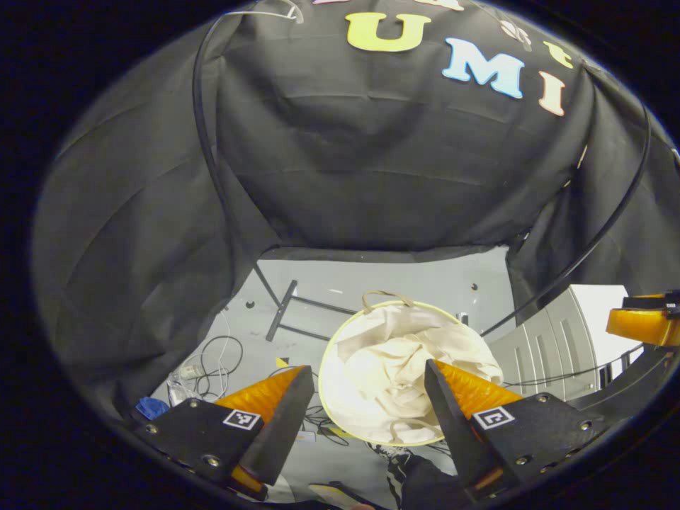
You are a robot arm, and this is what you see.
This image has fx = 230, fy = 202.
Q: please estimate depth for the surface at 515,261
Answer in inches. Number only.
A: 36.2
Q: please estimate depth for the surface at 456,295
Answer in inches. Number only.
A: 34.8
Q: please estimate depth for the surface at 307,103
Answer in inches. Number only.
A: 21.1
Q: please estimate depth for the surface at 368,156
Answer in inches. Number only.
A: 26.9
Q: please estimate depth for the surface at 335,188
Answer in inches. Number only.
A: 31.4
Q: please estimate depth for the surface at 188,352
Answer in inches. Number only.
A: 29.5
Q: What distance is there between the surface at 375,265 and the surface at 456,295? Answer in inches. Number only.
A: 15.5
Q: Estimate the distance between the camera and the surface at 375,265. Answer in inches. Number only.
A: 38.7
